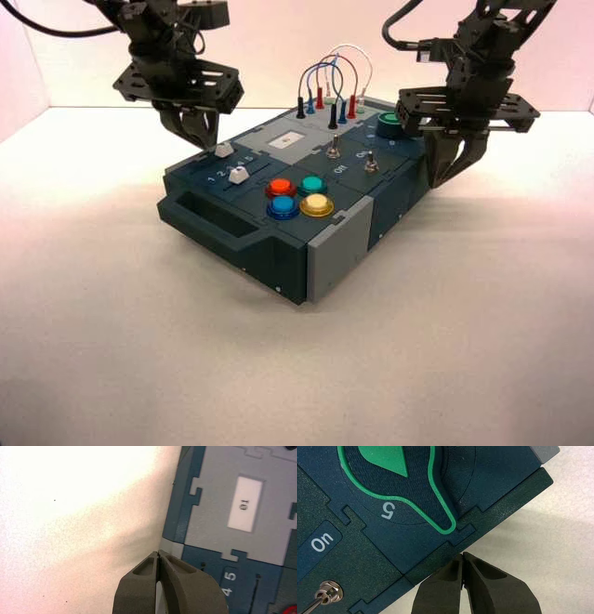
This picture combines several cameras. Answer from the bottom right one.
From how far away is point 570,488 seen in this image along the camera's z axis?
159 millimetres

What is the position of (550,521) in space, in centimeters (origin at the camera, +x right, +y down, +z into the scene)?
(10.3, -0.8, 16.9)

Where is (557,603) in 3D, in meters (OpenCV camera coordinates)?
(0.122, 0.080, 0.189)

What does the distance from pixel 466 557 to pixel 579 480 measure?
12.9cm

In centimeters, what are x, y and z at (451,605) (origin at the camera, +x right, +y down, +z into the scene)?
(0.2, 3.0, 7.0)

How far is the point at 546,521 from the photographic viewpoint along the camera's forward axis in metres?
0.17

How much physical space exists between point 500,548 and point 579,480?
9.6cm

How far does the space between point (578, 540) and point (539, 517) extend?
0.05 metres

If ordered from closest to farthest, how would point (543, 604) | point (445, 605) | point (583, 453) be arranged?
point (445, 605), point (583, 453), point (543, 604)

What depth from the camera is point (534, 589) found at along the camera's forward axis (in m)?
0.19

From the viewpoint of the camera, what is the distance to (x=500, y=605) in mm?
70

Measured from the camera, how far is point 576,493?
0.16m

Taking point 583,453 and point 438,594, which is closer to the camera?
point 438,594

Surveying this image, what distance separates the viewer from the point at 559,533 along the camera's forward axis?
171mm

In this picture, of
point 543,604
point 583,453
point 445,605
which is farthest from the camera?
point 543,604

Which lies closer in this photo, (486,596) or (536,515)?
(486,596)

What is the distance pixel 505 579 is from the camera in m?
0.09

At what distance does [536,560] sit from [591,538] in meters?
0.05

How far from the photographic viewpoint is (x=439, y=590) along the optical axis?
78mm

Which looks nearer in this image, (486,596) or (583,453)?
(486,596)

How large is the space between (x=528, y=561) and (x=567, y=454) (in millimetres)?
106

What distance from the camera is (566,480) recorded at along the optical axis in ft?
0.52

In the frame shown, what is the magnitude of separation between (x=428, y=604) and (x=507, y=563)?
13.5cm
